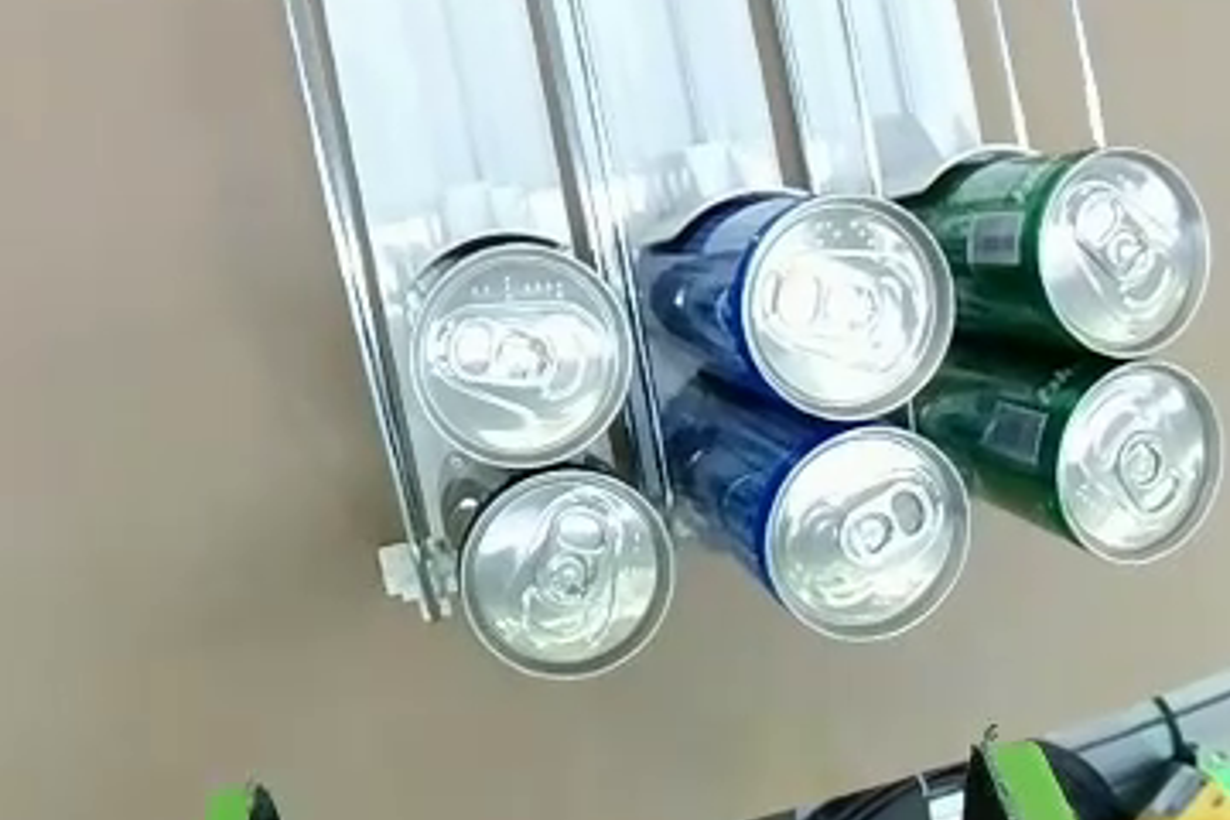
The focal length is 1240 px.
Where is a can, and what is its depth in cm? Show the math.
Position in the image: (849, 524)
Edges: (783, 603), (829, 424)
Size in the image = sqrt((829 - 783)**2 + (603 - 424)**2) = 185 px
Actual size ~ 4.3 cm
Depth = focal length * actual size / size in the image = 1240 * 4.3 / 185 = 28.8 cm
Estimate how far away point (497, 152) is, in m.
0.390
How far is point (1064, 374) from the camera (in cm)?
29.7
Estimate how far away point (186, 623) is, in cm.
41.3
